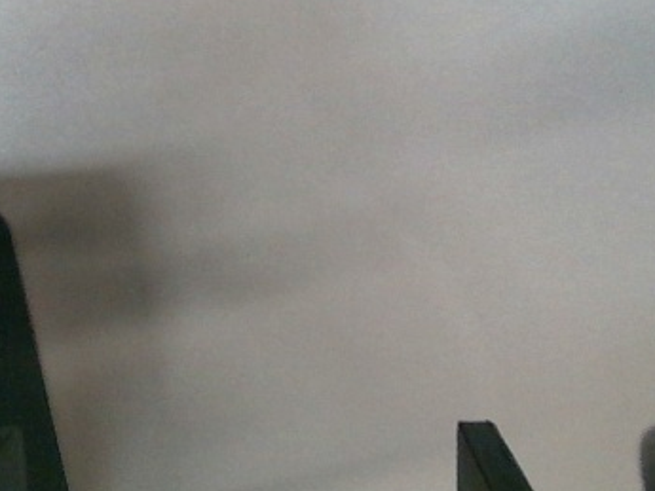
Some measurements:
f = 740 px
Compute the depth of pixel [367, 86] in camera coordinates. About 0.306 m.
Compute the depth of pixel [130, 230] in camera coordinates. About 0.336 m.
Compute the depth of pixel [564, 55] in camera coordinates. About 0.299 m.
